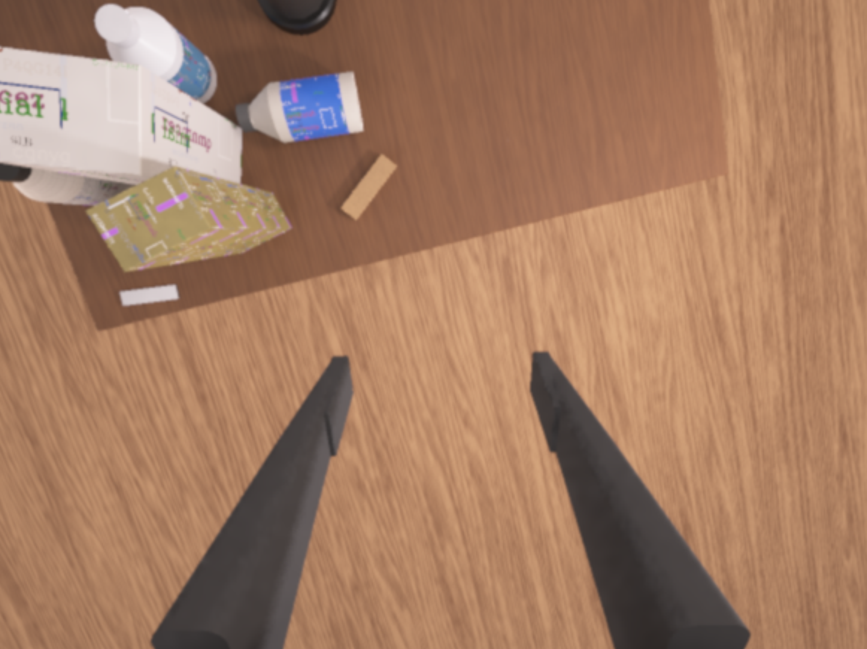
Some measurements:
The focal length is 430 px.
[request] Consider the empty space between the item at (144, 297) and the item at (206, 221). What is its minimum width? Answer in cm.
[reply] 9 cm
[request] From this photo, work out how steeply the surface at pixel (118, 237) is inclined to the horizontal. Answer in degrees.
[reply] 0 degrees
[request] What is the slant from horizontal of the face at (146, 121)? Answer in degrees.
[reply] 88 degrees
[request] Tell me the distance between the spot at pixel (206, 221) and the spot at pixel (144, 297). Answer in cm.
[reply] 31 cm
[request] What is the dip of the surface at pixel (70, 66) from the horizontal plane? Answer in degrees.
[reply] 0 degrees
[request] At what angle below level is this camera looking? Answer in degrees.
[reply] 76 degrees
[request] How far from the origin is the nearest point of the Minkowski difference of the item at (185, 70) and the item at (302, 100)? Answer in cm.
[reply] 4 cm
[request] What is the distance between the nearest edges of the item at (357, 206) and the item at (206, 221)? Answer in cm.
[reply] 7 cm
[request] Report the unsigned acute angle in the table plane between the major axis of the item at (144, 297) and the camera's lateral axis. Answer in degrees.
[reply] 7 degrees
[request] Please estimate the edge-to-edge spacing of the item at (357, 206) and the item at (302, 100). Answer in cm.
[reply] 3 cm
